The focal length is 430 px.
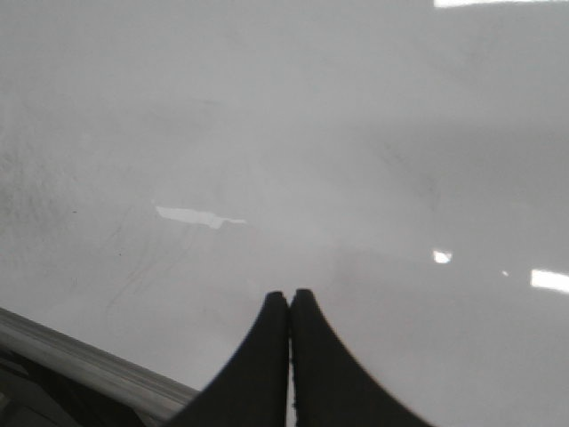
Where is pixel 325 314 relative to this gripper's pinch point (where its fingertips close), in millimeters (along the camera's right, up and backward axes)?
(16, -17, -74)

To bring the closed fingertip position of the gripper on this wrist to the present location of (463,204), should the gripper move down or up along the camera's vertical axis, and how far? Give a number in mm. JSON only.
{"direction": "up", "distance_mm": 32}

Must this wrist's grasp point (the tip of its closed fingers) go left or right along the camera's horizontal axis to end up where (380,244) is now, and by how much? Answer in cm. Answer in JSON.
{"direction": "right", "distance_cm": 3.8}

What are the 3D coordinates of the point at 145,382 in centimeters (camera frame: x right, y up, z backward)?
(-7.4, -9.2, -22.7)

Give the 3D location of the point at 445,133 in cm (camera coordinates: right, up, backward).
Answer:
(6.2, 2.8, -17.3)

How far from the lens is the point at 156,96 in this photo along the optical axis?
0.232 metres

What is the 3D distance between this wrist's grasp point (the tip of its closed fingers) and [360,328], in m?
0.077

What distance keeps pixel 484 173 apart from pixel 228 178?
0.114 m

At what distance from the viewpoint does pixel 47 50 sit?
26.7 centimetres

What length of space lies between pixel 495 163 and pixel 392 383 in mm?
97

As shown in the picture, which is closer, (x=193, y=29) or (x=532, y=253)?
(x=532, y=253)

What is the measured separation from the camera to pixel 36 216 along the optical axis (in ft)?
0.875

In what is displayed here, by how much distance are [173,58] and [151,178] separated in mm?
64

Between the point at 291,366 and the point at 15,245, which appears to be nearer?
the point at 291,366

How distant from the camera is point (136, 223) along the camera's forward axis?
0.236 m

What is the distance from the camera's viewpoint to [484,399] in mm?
165

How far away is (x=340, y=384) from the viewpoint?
0.071m

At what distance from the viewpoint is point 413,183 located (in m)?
0.177

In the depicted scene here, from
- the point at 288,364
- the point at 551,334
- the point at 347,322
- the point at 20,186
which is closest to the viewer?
the point at 288,364

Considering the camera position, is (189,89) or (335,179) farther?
(189,89)

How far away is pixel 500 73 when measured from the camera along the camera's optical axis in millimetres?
165

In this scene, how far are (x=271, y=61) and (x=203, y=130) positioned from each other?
1.90 inches

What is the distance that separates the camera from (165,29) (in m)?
0.231

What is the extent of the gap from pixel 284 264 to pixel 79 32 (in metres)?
0.184

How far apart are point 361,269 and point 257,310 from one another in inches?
2.16

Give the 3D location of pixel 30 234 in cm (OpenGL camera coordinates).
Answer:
(-15.7, -1.8, -26.9)

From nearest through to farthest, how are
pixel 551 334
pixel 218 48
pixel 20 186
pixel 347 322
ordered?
pixel 551 334, pixel 347 322, pixel 218 48, pixel 20 186
